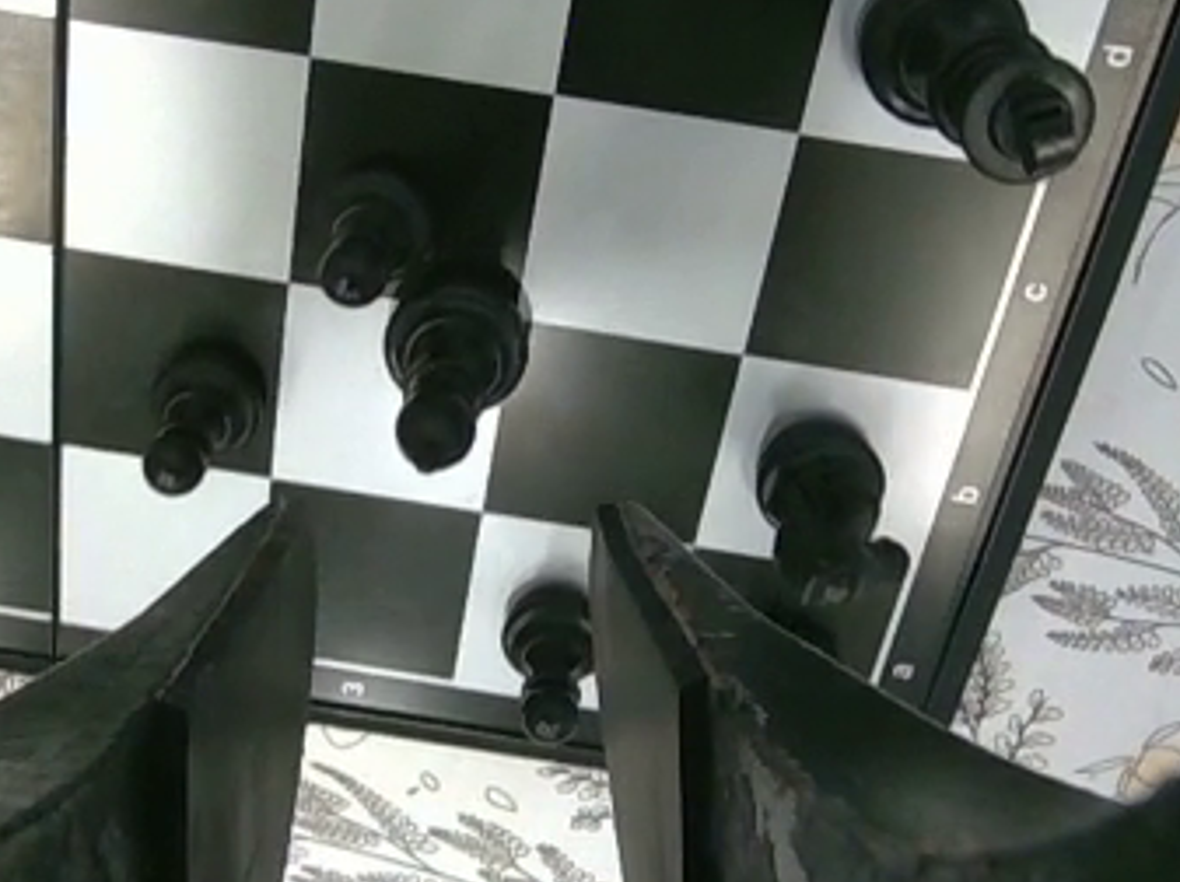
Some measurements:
gripper opening for the small black pawn at x=208, y=397 (cm):
1.4
